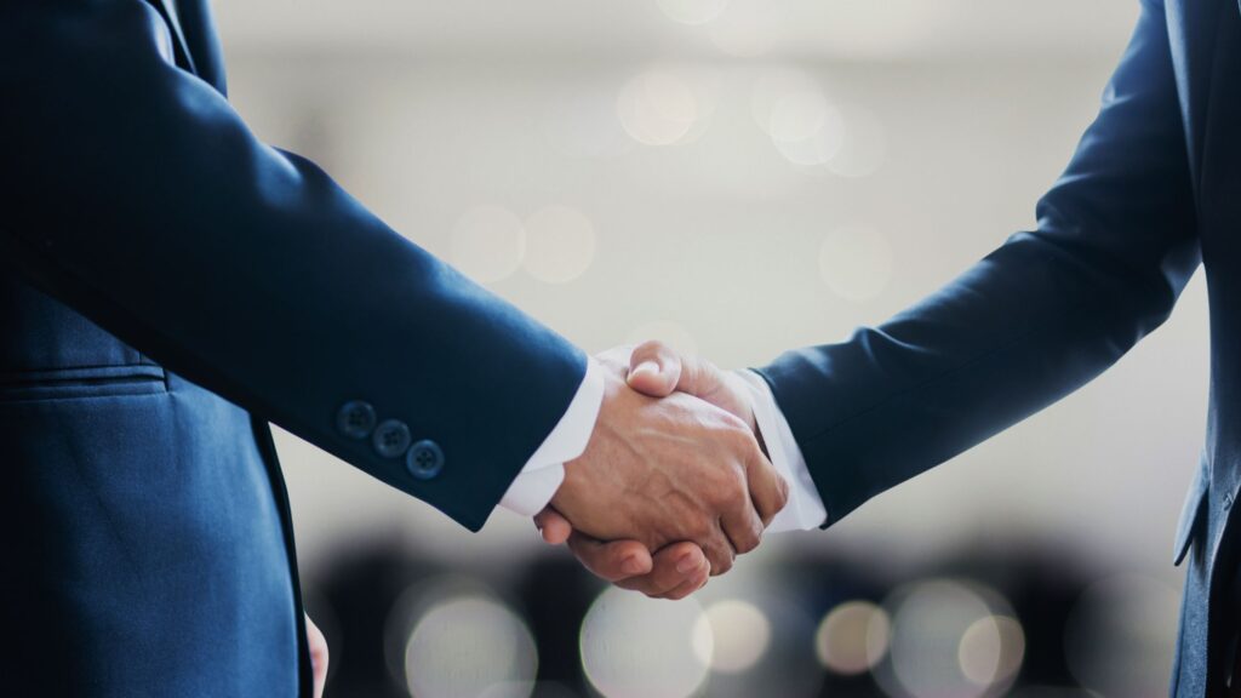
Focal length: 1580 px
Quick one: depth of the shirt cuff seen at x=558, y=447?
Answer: 83.6 centimetres
